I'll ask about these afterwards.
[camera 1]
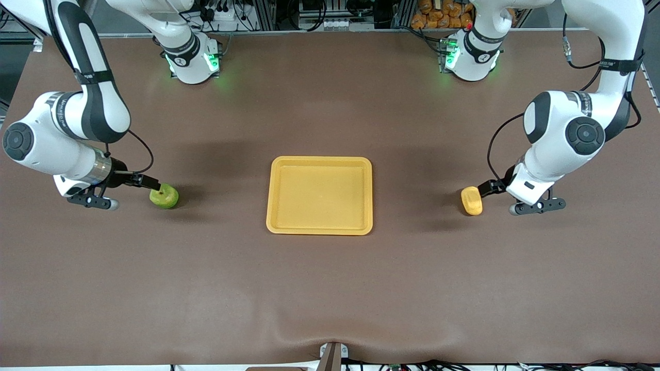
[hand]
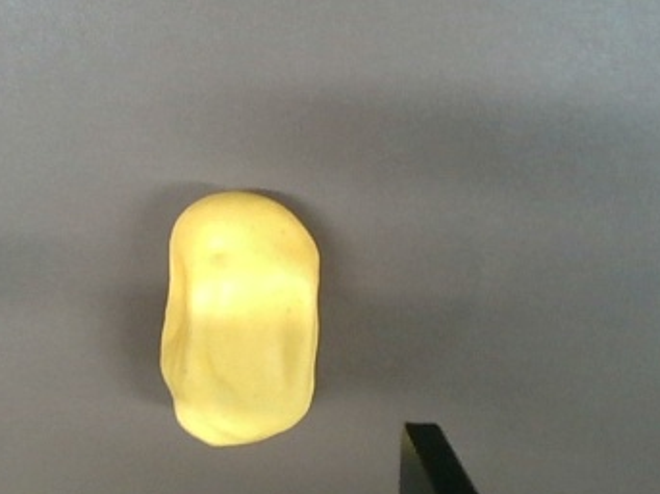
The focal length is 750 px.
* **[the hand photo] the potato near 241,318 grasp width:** 5.1 cm.
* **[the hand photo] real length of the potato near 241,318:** 8.5 cm.
